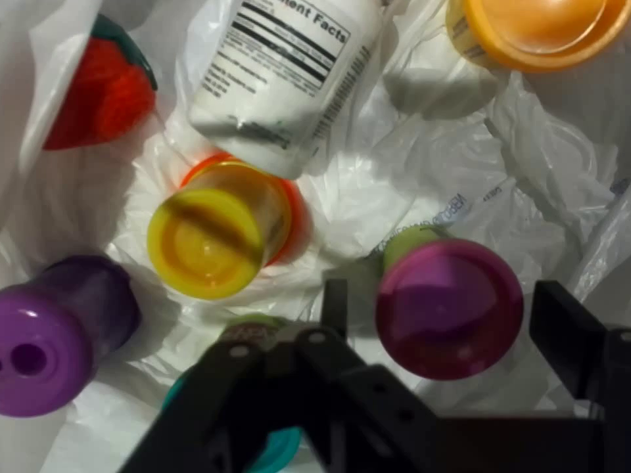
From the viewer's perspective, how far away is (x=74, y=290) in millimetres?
184

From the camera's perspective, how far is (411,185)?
20.0cm

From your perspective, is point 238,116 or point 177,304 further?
point 177,304

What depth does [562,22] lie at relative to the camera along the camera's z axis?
0.14 metres

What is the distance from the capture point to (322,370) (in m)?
0.11

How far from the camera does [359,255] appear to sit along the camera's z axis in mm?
203

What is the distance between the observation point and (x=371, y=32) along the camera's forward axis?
0.16 m

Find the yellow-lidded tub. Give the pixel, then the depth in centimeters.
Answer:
(206,243), 15.8 centimeters

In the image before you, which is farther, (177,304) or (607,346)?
(177,304)

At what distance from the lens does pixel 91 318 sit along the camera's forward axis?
179mm

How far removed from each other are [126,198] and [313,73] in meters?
0.10

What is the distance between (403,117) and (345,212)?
4.6cm

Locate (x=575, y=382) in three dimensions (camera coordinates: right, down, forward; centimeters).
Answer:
(7.1, 4.0, 12.6)

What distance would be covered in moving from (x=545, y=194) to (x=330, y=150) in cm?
9.2

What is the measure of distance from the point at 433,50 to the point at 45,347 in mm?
175

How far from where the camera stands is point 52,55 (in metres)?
0.14

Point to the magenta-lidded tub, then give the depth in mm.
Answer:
[449,307], 165 mm

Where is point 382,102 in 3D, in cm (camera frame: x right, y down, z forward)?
(2.7, -5.4, 19.4)

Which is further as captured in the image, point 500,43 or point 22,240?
point 22,240
